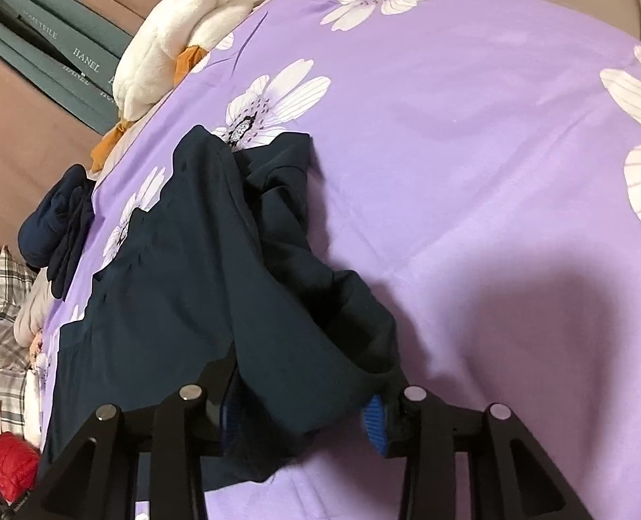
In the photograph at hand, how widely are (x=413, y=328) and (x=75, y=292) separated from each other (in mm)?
761

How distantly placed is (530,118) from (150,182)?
0.55m

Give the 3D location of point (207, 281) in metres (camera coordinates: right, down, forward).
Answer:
(-0.072, 0.013, 0.176)

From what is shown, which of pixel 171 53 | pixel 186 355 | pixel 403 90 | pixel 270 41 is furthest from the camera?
pixel 171 53

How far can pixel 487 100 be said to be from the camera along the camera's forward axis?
140 mm

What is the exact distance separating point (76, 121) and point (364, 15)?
1357mm

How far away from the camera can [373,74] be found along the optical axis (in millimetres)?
215

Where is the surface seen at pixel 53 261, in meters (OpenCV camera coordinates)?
(-0.745, 0.002, 0.567)

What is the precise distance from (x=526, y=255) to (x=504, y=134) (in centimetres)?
7.2

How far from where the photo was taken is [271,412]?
0.288 feet

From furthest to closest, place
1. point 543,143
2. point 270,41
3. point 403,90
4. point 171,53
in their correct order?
point 171,53 > point 270,41 > point 403,90 > point 543,143

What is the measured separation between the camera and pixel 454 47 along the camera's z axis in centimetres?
17.5

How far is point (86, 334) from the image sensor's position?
11.99 inches

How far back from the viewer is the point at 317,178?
0.635 ft

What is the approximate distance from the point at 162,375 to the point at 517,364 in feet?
0.64

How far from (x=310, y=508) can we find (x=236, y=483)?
1.64 inches

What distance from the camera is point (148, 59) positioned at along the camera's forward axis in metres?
0.50

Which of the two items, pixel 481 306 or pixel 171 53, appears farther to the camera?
pixel 171 53

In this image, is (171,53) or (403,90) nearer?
(403,90)

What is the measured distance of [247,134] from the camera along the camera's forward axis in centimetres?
29.7

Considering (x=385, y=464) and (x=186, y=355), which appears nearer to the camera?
(x=385, y=464)

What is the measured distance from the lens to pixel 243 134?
302 mm

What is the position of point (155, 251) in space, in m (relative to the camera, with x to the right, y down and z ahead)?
(-0.155, -0.009, 0.245)
